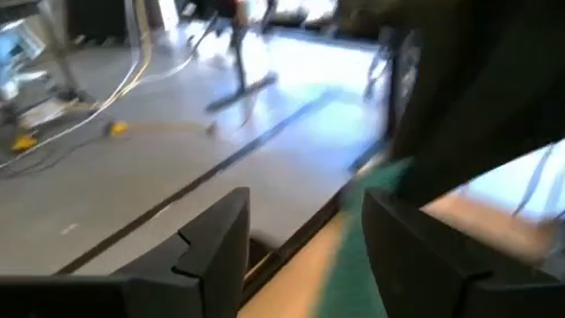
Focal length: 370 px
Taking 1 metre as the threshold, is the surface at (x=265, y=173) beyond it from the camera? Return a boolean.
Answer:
true
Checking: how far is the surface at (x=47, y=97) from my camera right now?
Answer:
Looks like 3.17 metres.
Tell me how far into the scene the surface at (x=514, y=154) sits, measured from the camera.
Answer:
The camera is 0.12 metres from the surface at (x=514, y=154).
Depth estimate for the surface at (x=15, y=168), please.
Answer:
About 2.54 metres.
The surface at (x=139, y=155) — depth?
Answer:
Somewhere near 2.52 metres.
